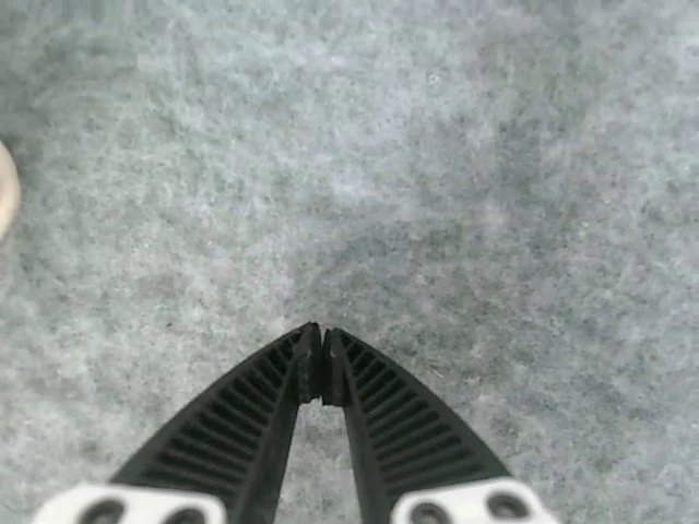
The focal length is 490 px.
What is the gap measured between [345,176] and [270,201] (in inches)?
0.86

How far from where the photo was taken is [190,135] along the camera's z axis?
0.438 feet

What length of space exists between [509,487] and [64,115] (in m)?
0.135

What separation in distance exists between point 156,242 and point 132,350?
0.031m

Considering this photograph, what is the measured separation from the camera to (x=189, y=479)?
0.080 m

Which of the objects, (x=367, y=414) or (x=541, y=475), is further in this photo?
(x=541, y=475)

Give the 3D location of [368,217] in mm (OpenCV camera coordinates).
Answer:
(7, -11, 138)

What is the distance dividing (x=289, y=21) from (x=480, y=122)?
0.058 m

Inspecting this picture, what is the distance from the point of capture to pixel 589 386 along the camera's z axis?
14.6cm

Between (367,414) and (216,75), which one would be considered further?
(216,75)

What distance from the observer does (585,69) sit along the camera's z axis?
0.136 m

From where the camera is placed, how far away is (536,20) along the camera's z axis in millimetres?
134

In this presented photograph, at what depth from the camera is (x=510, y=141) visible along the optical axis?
5.39 inches

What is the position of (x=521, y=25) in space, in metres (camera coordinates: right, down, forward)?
(0.048, -0.062, 0.134)

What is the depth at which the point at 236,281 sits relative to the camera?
0.138 metres

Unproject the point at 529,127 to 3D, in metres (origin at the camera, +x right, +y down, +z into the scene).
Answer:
(0.051, -0.036, 0.137)

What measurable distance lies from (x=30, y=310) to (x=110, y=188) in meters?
0.041

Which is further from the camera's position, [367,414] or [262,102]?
[262,102]

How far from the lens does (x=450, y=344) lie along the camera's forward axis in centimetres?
14.2

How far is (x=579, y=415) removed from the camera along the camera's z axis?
0.479 feet

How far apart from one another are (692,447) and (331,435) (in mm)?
108
